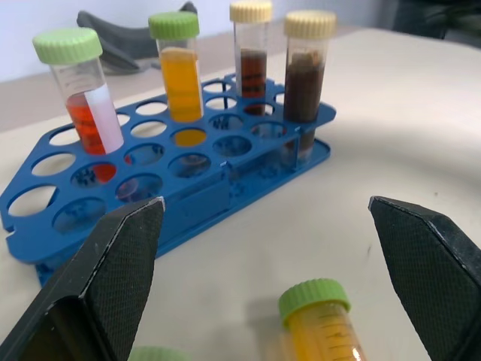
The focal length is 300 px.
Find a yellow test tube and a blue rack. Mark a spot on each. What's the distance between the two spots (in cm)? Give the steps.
Yellow test tube: pixel (314, 307), depth ≈ 14.0 cm
Blue rack: pixel (207, 180), depth ≈ 18.8 cm
Offset in the image plane ≈ 8.2 cm
Depth offset = 18.8 - 14.0 = 4.8 cm
Straight-line distance = √(offset in the image plane² + depth offset²) = √(8.2² + 4.8²) = 9.5 cm
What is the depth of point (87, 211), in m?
0.178
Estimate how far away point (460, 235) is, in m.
0.069
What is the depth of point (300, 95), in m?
0.223
